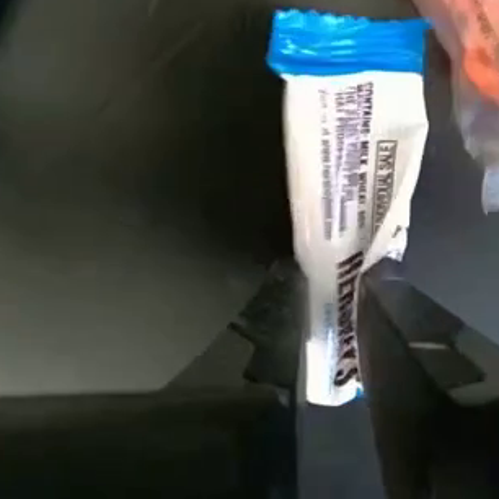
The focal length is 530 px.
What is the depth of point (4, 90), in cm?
10.0
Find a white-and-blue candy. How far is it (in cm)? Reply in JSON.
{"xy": [348, 180], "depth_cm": 9.6}
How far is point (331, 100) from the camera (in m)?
0.094
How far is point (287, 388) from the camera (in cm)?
6.0
